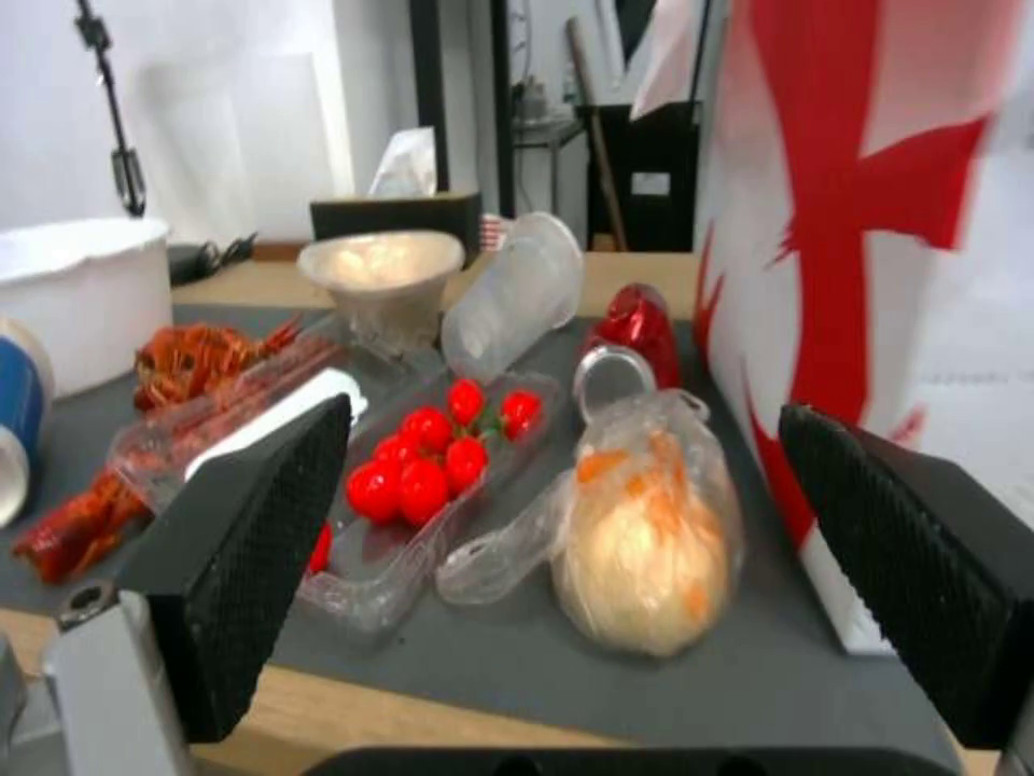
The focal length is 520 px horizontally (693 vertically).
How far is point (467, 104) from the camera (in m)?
1.03
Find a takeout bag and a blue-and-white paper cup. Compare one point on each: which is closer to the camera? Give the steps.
Takeout bag: pixel (863, 133), depth ≈ 19.7 cm
Blue-and-white paper cup: pixel (27, 375), depth ≈ 36.3 cm
Compare the depths: 19.7 < 36.3
Closer: takeout bag
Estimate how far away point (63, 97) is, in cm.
92.4
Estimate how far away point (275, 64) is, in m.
0.75
